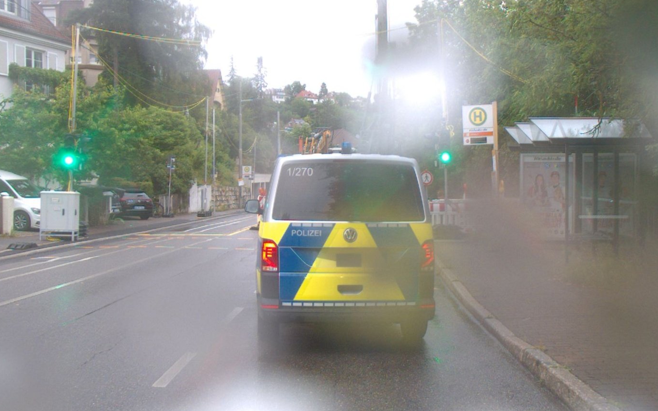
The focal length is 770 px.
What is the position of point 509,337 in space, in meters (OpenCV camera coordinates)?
(1.90, 1.33, 8.19)

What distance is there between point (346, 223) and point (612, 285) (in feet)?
19.1

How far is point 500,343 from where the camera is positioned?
8.24m

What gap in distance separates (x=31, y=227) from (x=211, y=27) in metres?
40.8

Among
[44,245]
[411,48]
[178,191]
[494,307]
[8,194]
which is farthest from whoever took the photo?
[411,48]

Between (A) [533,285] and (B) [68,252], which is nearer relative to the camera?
(A) [533,285]

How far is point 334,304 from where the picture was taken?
24.8 feet

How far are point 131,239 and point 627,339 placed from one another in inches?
749

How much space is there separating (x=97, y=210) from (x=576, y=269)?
21.6 metres

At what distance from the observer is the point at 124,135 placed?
28030 millimetres

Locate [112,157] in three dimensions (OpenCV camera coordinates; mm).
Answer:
(-8587, -1824, 30814)

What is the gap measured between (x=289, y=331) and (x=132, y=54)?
131 feet

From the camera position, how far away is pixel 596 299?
10474 millimetres

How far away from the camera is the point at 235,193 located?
63.1m

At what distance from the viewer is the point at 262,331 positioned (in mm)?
7594

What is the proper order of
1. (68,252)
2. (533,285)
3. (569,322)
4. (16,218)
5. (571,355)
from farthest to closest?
1. (16,218)
2. (68,252)
3. (533,285)
4. (569,322)
5. (571,355)

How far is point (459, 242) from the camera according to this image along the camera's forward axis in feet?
68.6

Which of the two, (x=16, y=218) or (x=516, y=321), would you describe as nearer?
(x=516, y=321)

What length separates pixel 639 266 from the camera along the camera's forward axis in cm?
1177

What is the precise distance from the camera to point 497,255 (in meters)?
16.9

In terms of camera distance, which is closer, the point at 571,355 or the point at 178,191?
the point at 571,355

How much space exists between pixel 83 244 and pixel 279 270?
50.9 ft

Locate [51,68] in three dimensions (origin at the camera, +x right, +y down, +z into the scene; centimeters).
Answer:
(-1429, -670, 3981)
